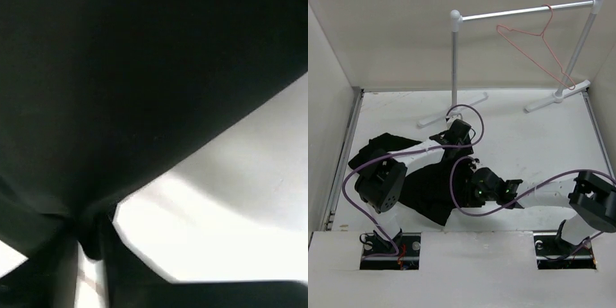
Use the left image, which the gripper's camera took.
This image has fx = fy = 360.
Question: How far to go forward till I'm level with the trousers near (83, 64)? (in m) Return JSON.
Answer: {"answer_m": 0.039}

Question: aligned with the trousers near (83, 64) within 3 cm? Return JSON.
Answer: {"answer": false}

